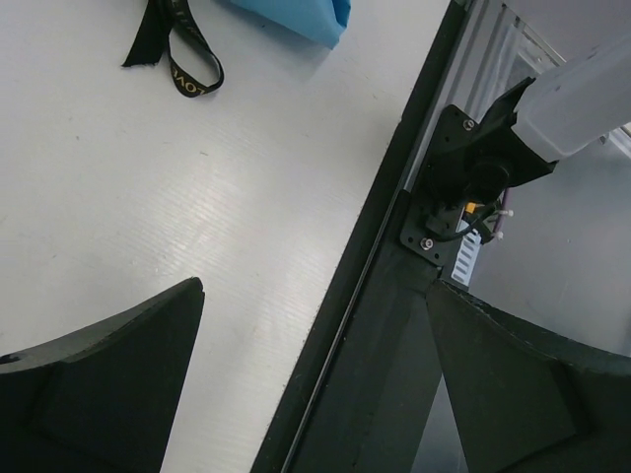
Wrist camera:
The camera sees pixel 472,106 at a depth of 50.5 cm.
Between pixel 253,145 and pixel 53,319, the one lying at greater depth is pixel 253,145.
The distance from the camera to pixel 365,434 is 38.9 cm.
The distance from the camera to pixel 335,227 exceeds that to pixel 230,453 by 6.8 cm.
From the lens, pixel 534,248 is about 52.7 cm away.
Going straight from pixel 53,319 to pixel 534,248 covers 55.4 cm.
